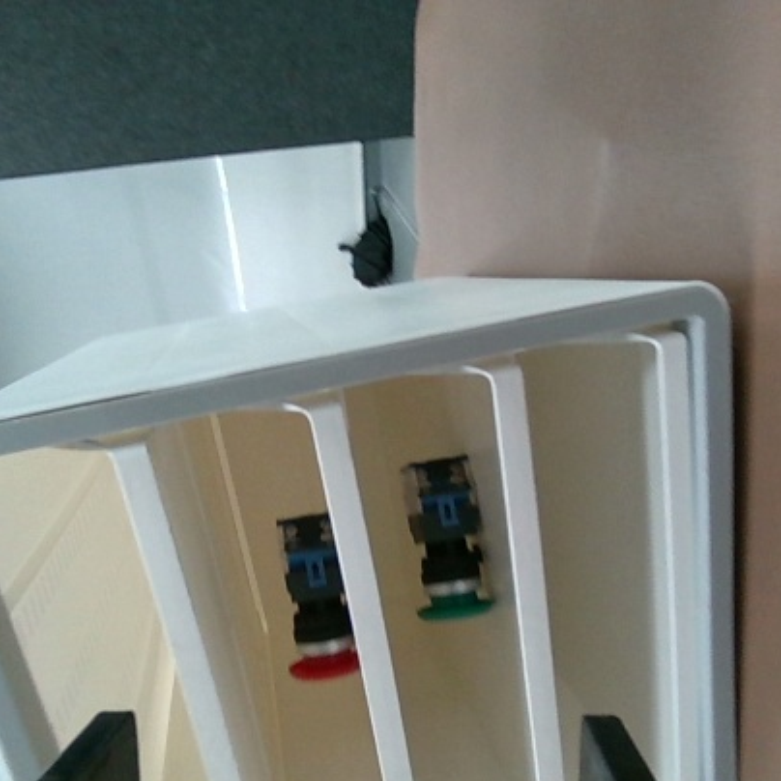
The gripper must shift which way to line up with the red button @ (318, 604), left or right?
Left.
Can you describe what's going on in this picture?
A pale, open container with several dividers sits on a pinkish-tan surface, and two push-button switches with dark bodies rest in separate compartments. Two dark gripper tips show at the bottom edge. Behind the container are a dark panel, a bright whitish area and a small black object.
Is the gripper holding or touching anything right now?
No, it looks empty.
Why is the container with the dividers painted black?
It isn't black; it's white or cream.
